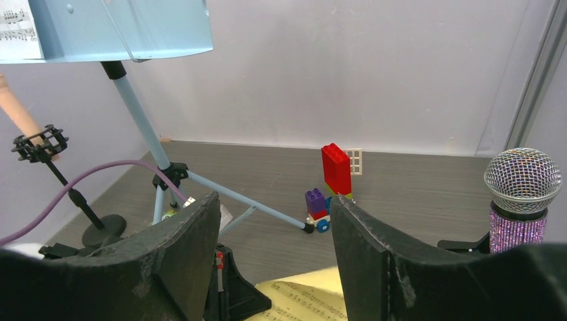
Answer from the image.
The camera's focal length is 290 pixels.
The fingertips would draw level with the purple glitter microphone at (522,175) after a forward move of 5.8 cm.
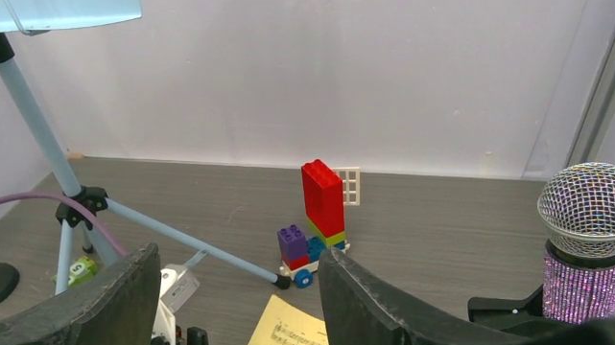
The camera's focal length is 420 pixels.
The fingertips would draw level with the purple glitter microphone after a forward move of 6.3 cm.
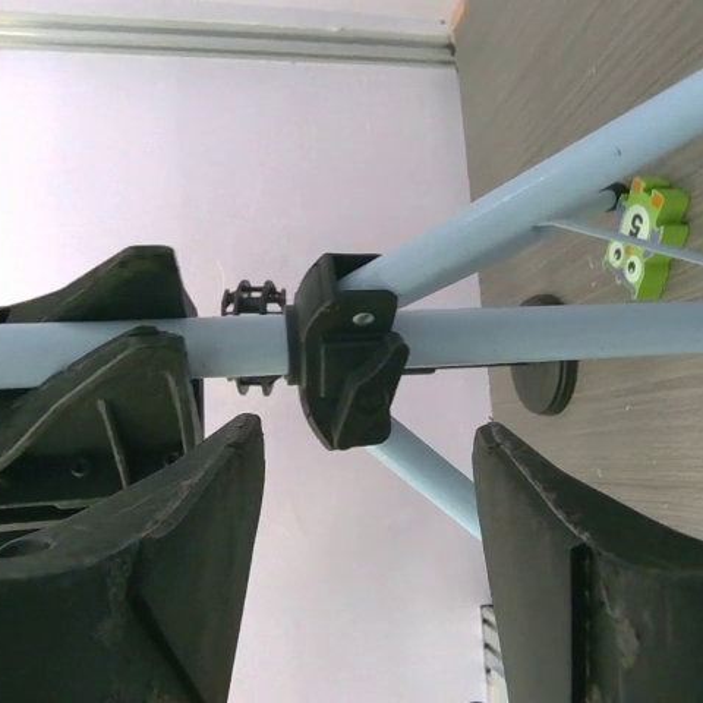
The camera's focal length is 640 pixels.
The fingertips would draw level with the black clamp at (347,347) after a forward move of 3.7 cm.
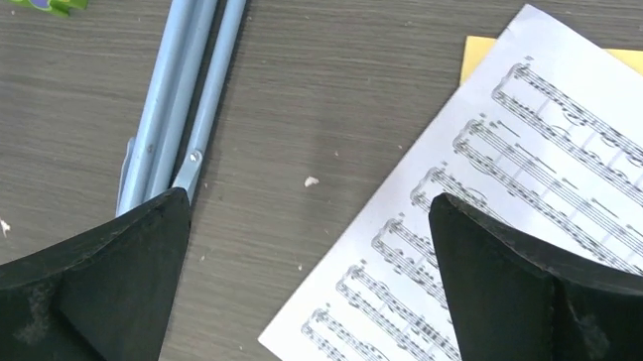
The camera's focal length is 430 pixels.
The fingertips would draw level with the sheet at (601,169) after a forward move of 7.9 cm.
